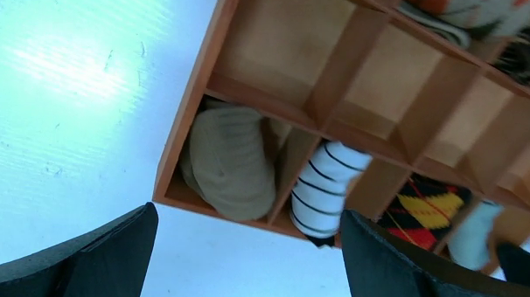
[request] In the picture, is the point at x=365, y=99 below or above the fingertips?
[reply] above
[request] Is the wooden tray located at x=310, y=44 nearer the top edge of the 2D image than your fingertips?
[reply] yes
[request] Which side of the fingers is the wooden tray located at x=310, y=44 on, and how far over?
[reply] 1.5 inches to the right
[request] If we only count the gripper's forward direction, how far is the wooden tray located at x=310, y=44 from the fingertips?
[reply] 5.8 inches
